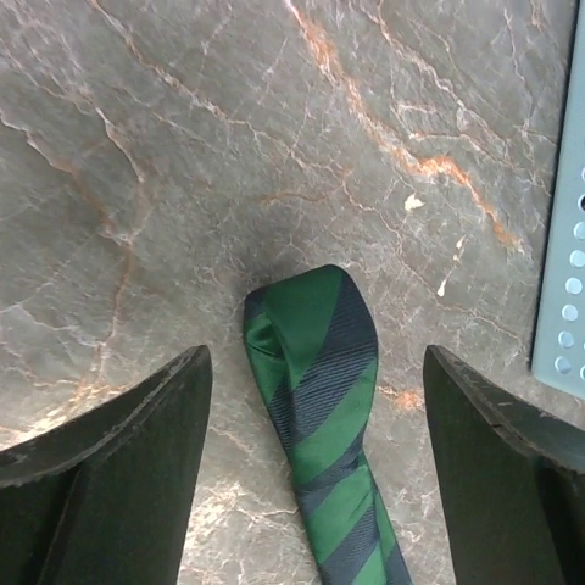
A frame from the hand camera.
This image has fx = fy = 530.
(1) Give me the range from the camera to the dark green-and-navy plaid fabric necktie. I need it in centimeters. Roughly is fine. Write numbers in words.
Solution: sixteen centimetres
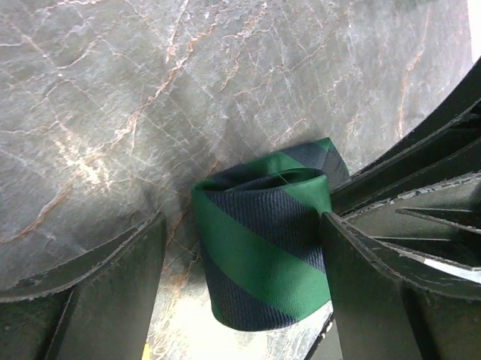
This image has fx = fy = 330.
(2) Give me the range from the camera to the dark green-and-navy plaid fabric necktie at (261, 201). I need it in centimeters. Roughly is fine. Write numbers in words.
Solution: thirteen centimetres
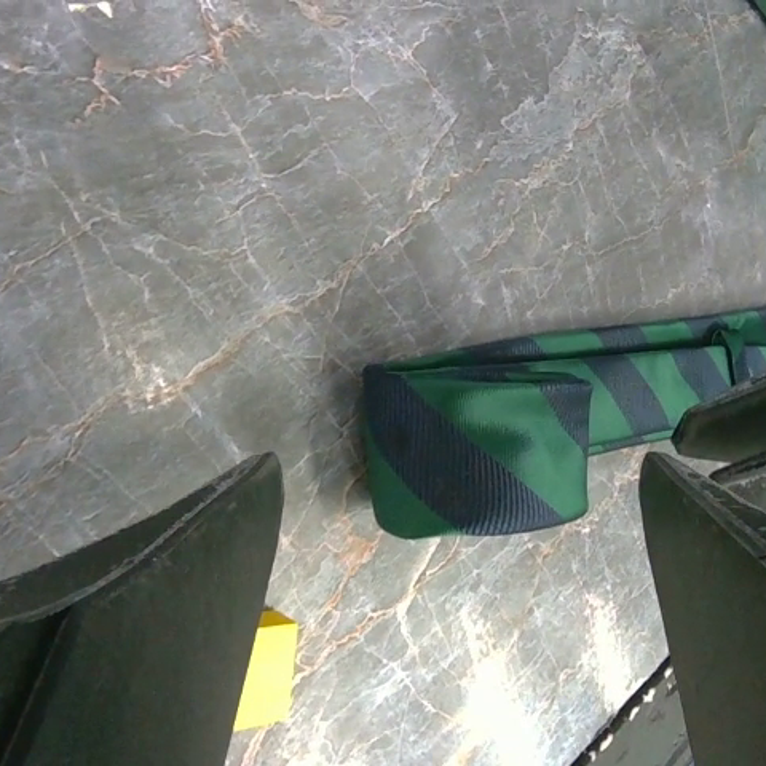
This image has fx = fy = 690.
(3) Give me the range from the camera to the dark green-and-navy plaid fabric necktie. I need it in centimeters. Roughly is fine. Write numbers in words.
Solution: eighteen centimetres
